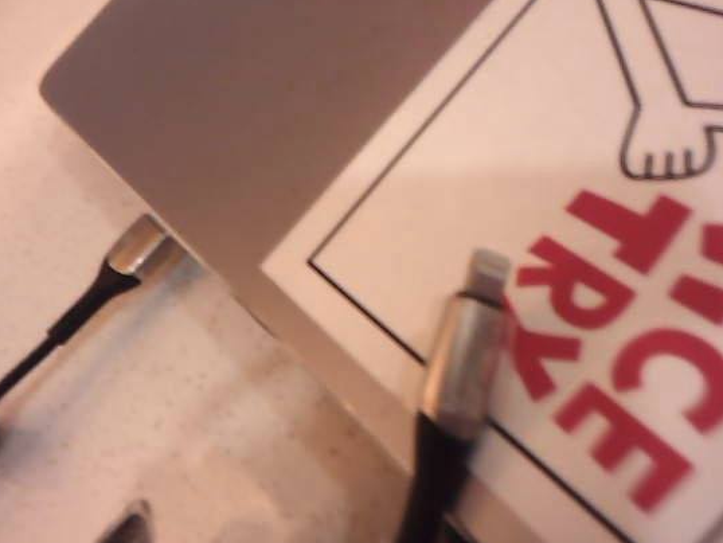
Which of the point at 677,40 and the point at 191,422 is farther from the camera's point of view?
the point at 191,422

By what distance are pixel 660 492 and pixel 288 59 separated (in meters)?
0.125

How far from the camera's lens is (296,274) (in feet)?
0.405

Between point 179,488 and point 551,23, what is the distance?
0.418 ft

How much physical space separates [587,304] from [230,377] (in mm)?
85

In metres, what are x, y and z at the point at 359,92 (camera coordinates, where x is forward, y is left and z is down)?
(0.139, 0.000, -0.041)

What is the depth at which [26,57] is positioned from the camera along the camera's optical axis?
263 millimetres

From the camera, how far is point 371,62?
5.60 inches

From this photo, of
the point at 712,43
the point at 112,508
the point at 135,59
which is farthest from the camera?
the point at 135,59

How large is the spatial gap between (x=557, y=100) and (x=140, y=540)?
0.104 meters

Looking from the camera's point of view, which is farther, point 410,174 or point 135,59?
point 135,59

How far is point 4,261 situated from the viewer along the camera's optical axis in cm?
20.3

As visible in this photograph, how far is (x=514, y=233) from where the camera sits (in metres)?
0.108

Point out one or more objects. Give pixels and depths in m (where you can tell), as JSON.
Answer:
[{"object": "red-lettered sticker", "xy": [579, 300], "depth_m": 0.098}, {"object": "charging cable", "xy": [452, 393]}]

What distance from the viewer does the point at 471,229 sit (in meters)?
0.112

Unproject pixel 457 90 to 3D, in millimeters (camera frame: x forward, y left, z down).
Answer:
(128, -20, -37)

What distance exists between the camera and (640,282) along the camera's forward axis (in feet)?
0.314

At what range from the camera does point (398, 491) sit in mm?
117
